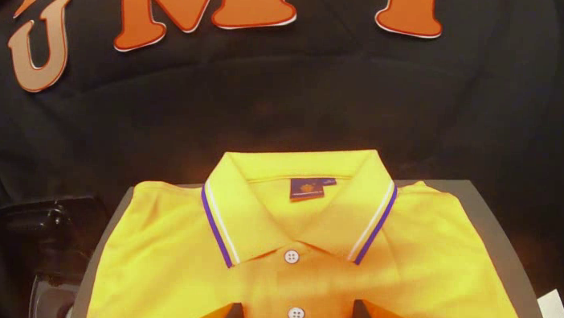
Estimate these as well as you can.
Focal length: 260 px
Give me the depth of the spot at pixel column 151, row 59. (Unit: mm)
514 millimeters.
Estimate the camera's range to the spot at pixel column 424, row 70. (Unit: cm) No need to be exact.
55 centimeters.
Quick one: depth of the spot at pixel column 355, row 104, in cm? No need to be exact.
61 centimeters.
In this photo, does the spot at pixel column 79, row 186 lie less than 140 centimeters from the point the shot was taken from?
Yes.
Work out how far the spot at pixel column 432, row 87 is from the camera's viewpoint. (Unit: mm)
574 millimeters.
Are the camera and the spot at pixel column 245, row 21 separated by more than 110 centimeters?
No.
